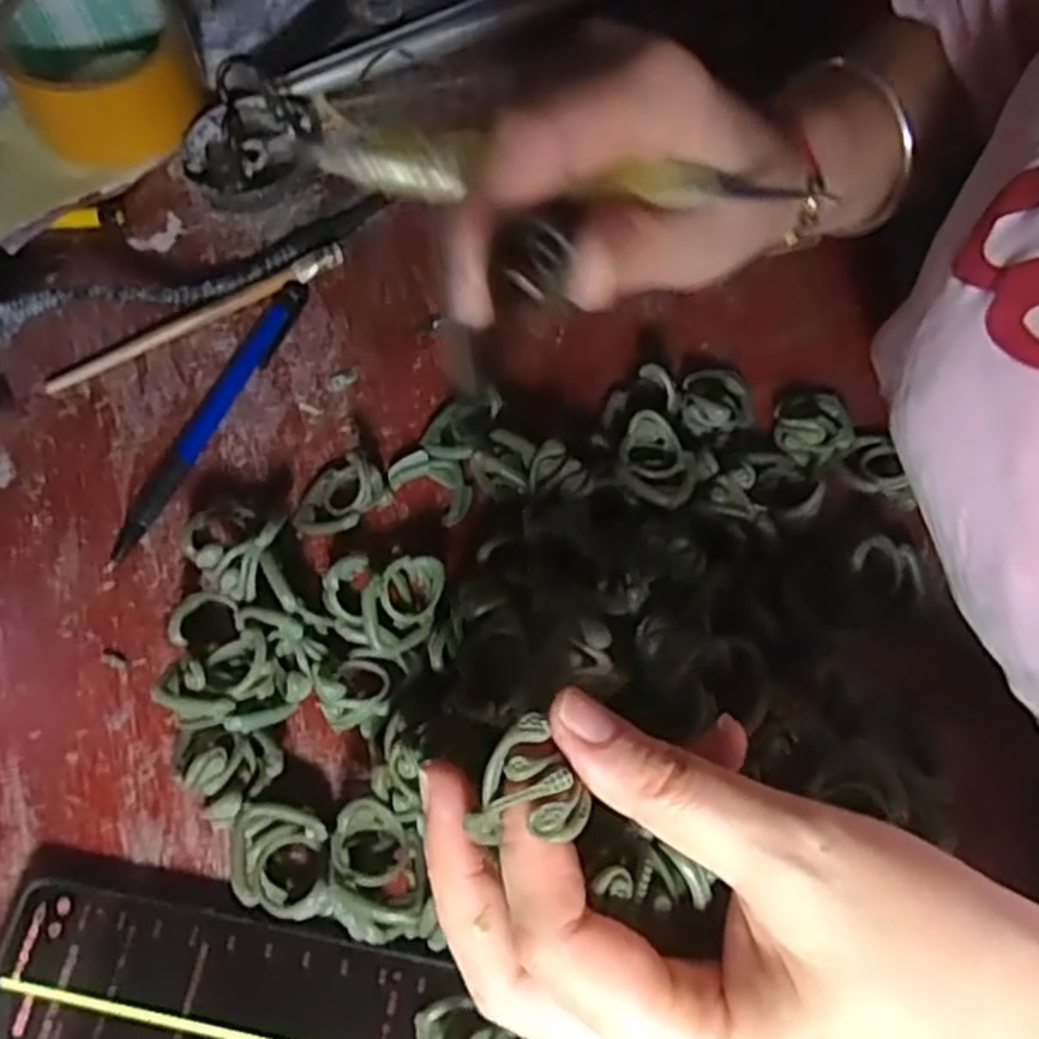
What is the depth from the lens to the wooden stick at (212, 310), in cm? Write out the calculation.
Opposite edges: (45, 391), (342, 252)
Real size across the line of sight ≈ 14.5 cm
Apparent size = √((342 - 45)² + (391 - 252)²) = 328 px
Focal length ≈ 830 px
Depth = focal length × real size / apparent size = 830 × 14.5 / 328 = 36.7 cm
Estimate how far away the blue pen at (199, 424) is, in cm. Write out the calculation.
Opposite edges: (301, 283), (110, 560)
Real size across the line of sight ≈ 14.2 cm
Apparent size = √((301 - 110)² + (560 - 283)²) = 336 px
Depth = focal length × real size / apparent size = 830 × 14.2 / 336 = 35.1 cm
